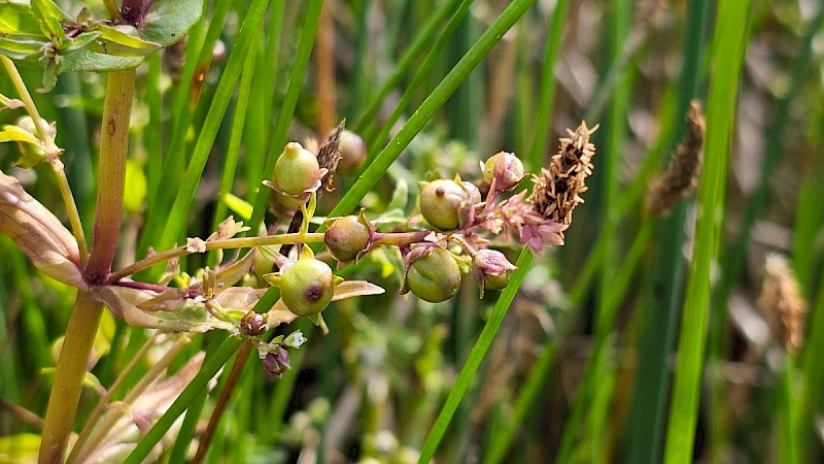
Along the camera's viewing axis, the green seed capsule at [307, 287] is 0.124 m out.
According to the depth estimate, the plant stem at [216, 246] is 0.129 m from the camera.
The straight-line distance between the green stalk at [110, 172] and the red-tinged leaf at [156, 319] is 0.016 m.
